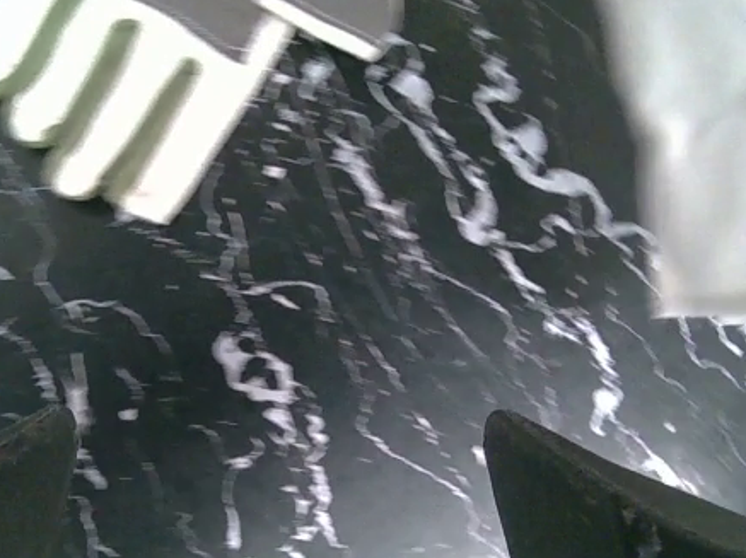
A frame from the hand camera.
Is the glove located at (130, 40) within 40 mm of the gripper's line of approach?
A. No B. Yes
A
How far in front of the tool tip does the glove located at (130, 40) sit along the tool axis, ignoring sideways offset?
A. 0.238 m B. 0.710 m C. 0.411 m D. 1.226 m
A
